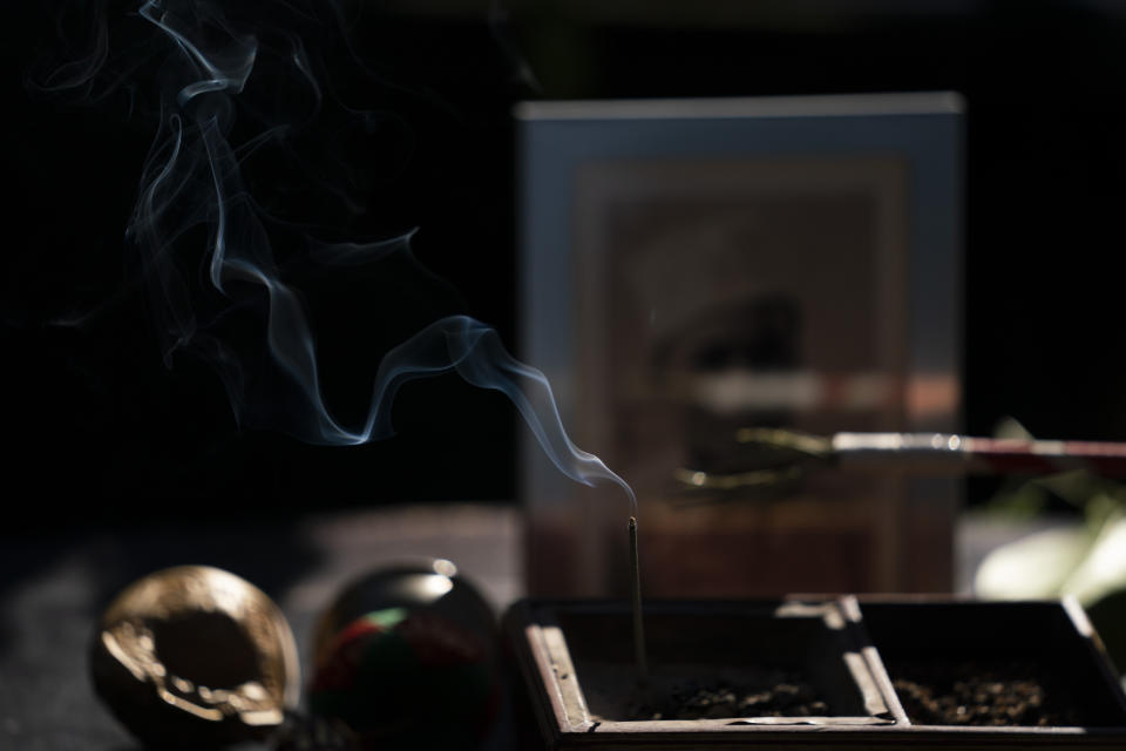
1. What's the minimum gripper opening that fits around the framed photograph at column 743, row 333?
I'd estimate 17.6 cm.
2. what is distance of the framed photograph at column 743, row 333 to the camera
The framed photograph at column 743, row 333 sits about 75.2 cm away.
